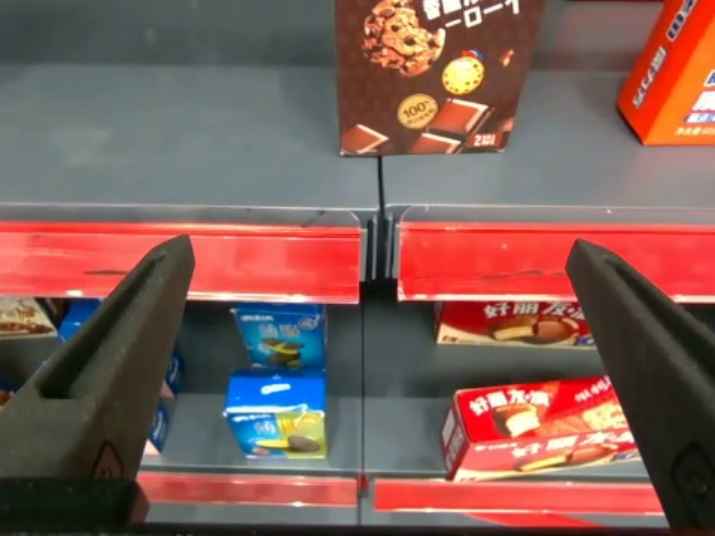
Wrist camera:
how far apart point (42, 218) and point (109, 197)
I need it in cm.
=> The distance is about 3.6 cm.
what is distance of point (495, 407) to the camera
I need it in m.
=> Maybe 0.481 m.
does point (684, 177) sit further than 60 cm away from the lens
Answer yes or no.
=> no
